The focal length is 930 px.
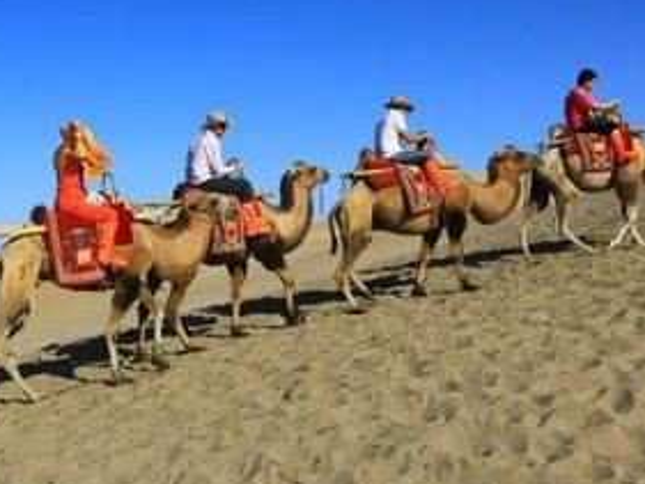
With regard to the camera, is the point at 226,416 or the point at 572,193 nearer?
the point at 226,416

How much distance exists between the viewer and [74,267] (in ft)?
35.0

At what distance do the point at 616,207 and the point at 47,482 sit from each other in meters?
20.4

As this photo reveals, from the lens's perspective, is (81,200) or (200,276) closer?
(81,200)

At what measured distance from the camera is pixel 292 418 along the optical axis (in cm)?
810

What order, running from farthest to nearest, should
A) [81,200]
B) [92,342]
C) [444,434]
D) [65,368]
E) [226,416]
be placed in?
[92,342] > [65,368] > [81,200] > [226,416] > [444,434]

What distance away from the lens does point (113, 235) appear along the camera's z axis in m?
11.0

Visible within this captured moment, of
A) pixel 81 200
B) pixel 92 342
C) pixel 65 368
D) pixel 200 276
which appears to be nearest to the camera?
pixel 81 200

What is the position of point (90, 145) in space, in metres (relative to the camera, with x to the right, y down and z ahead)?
(-2.72, -1.13, 10.70)

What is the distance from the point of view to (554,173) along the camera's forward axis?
16219 mm

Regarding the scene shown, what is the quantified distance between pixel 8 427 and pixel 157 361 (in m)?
2.11

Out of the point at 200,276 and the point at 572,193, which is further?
the point at 200,276

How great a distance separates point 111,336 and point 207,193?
245 cm

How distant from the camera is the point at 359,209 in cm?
1367

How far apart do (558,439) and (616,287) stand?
509cm

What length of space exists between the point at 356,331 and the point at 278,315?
10.5 ft

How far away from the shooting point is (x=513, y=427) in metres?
7.05

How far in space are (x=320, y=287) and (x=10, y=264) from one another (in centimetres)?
804

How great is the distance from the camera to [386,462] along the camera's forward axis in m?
6.77

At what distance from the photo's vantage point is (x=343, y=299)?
50.1ft

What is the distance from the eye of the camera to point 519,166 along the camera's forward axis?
1580 centimetres

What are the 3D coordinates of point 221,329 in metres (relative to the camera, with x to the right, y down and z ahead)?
(-1.56, 1.34, 14.23)

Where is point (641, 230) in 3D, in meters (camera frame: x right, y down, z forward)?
(5.92, -0.22, 17.80)
